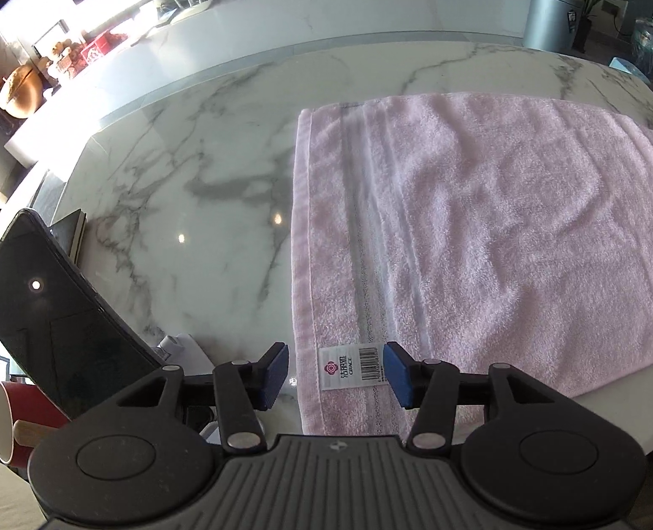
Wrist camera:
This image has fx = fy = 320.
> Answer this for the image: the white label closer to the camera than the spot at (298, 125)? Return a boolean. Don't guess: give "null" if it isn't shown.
true
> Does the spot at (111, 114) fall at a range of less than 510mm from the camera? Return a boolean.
false
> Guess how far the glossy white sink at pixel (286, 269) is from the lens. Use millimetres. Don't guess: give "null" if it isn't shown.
null
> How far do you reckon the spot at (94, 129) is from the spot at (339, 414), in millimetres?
about 1819mm
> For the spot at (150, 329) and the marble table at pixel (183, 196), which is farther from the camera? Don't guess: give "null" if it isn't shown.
the marble table at pixel (183, 196)
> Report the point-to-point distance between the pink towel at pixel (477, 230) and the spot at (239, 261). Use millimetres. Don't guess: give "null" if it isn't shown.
about 193mm
